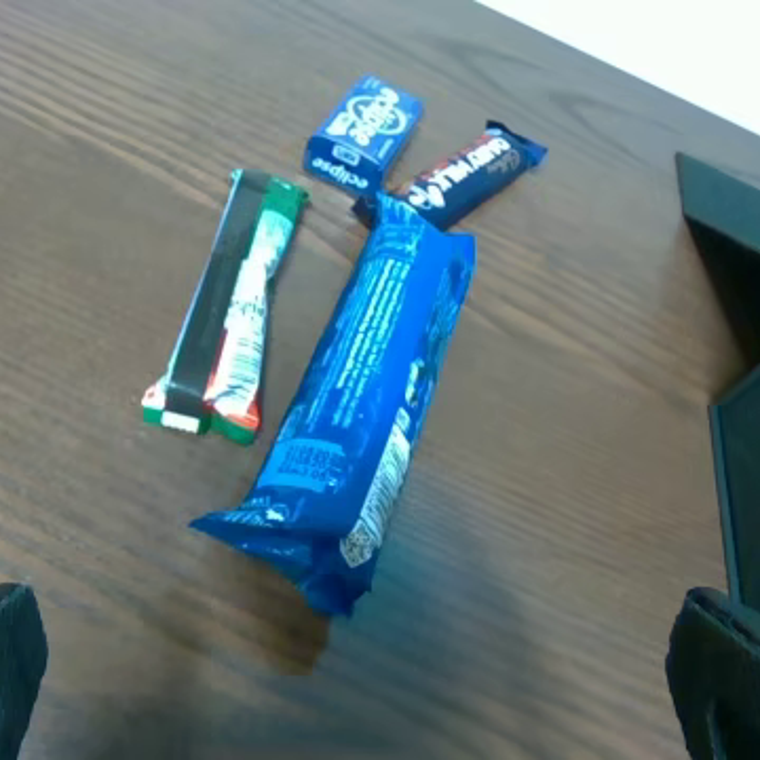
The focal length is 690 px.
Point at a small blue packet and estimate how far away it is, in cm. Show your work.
Pixel: (353, 148)
Endpoints: (330, 117), (397, 153)
Span in pixels = √((397 − 330)² + (153 − 117)²) = 76 px
Real span ≈ 3.8 cm
Distance = focal length × real span ÷ span in pixels = 690 × 3.8 ÷ 76 = 34.5 cm
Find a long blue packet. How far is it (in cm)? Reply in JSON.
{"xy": [307, 524], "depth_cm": 18.8}
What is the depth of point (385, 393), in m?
0.215
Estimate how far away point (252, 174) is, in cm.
30.1
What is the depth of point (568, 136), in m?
0.451
